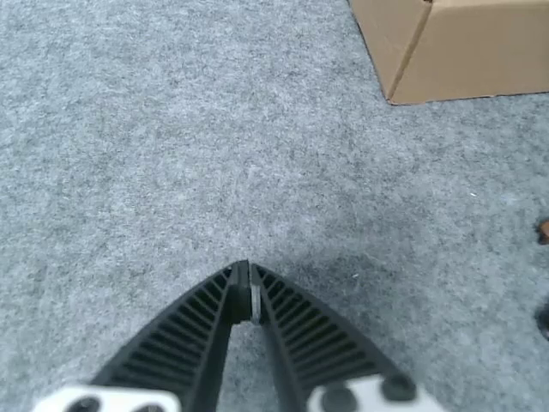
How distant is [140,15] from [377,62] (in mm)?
158

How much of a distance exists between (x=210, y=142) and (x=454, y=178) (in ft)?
0.44

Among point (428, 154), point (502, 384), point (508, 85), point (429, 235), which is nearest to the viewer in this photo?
point (502, 384)

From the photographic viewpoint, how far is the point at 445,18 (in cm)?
19.3

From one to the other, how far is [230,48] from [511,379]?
23.3cm

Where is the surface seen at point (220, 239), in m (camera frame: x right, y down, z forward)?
(-0.025, 0.016, 0.187)

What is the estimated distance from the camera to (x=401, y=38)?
20.4cm

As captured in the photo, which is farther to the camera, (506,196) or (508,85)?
(508,85)

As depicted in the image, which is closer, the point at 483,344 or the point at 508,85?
the point at 483,344

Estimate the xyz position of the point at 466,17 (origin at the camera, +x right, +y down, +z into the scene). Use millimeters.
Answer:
(97, -95, 195)

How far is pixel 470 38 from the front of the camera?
0.680 ft

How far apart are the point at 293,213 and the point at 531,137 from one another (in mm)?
150

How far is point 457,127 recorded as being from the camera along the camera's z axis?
228 millimetres

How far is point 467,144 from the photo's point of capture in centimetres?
22.2

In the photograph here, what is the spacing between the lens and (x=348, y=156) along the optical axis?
213mm

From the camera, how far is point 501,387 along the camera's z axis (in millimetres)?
164

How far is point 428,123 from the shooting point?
8.97 inches

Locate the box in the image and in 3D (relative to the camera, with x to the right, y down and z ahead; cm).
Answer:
(445,43), at (9.1, -8.6, 20.6)
